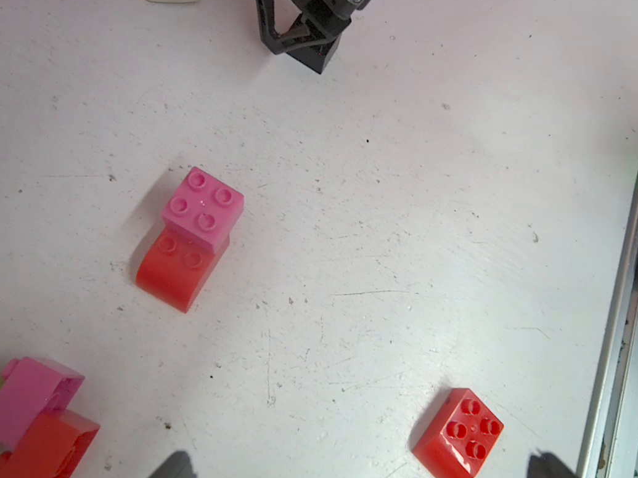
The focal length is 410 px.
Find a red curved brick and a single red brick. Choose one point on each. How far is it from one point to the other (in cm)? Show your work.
Red curved brick: pixel (173, 278), depth ≈ 22.6 cm
Single red brick: pixel (458, 437), depth ≈ 24.2 cm
Difference across the image ≈ 18.2 cm
Depth difference = 24.2 - 22.6 = 1.6 cm
Total distance = √(difference across the image² + depth difference²) = √(18.2² + 1.6²) = 18.3 cm
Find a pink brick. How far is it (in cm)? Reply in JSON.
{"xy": [202, 205], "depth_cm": 22.1}
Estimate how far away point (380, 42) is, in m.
0.338
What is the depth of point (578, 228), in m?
0.341
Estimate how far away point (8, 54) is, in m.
0.254
